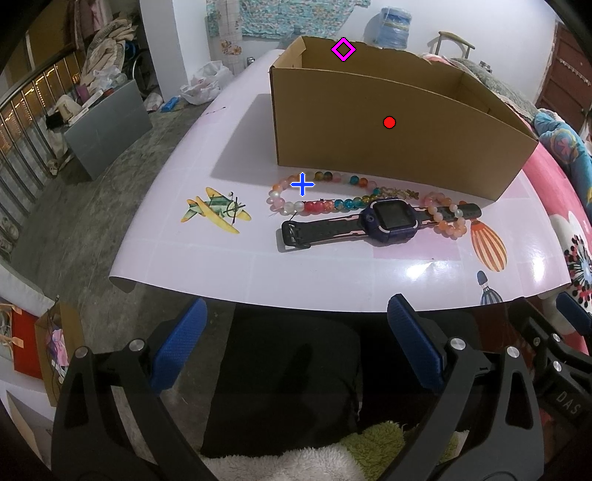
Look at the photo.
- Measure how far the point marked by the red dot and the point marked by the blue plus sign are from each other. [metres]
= 0.105
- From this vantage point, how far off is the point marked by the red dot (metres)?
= 0.172
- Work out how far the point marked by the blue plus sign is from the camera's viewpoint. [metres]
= 0.227
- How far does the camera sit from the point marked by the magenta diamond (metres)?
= 0.268
